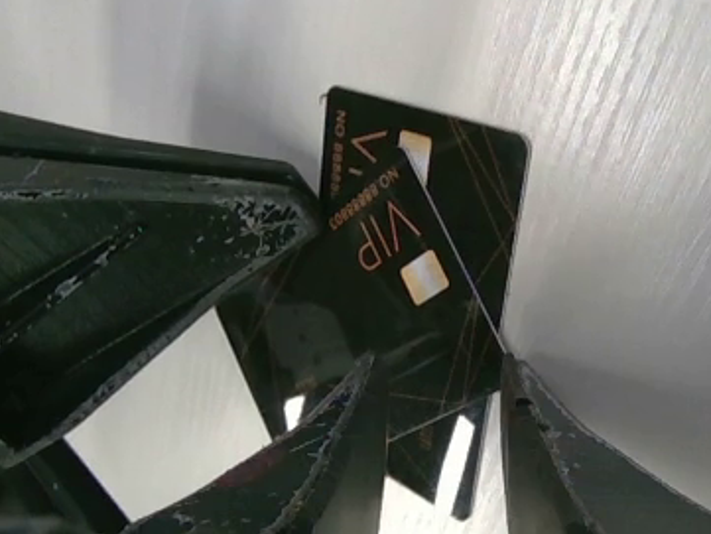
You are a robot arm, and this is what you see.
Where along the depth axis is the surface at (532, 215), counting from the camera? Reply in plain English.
The surface at (532, 215) sits about 13.8 cm away.
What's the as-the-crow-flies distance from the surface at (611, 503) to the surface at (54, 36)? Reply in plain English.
23.6 cm
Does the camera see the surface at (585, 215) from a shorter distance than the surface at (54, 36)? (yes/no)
yes
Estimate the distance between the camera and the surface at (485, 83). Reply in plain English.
Roughly 14.0 cm.
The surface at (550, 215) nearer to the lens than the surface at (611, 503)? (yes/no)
no
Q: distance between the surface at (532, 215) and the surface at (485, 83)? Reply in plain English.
Close to 2.6 cm.
